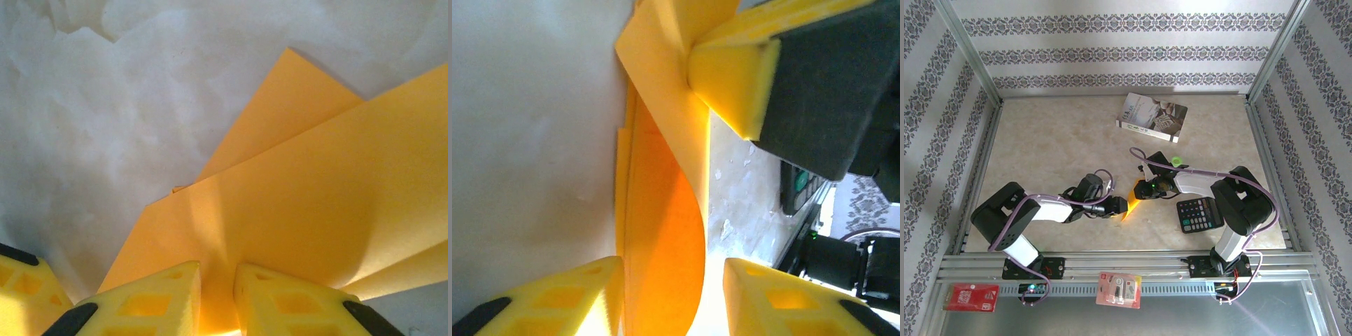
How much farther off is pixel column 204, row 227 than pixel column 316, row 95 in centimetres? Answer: 2.3
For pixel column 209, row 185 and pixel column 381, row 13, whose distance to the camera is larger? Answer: pixel column 209, row 185
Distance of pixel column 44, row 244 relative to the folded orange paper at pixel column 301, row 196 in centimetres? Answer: 13.7
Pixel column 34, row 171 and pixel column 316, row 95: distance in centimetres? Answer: 13.7
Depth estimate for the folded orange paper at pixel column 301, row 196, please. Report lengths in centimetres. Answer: 7.9
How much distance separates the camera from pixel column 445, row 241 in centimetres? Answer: 6.5
